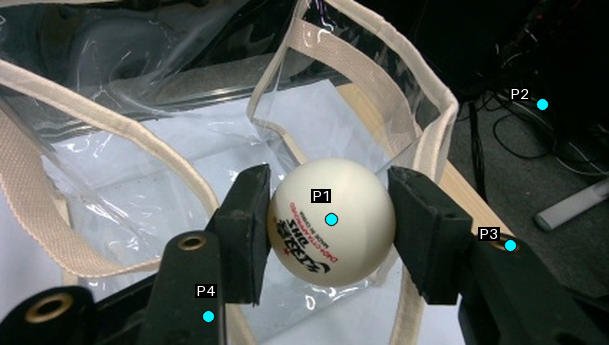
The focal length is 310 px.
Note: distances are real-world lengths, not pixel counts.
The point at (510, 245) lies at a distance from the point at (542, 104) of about 72.2 inches.
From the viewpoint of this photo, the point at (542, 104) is 58.8 inches away.
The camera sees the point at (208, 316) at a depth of 2.0 inches.
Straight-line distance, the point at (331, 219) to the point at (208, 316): 1.7 inches.
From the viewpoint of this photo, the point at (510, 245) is 2.6 inches away.
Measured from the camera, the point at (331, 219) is 3.3 inches away.
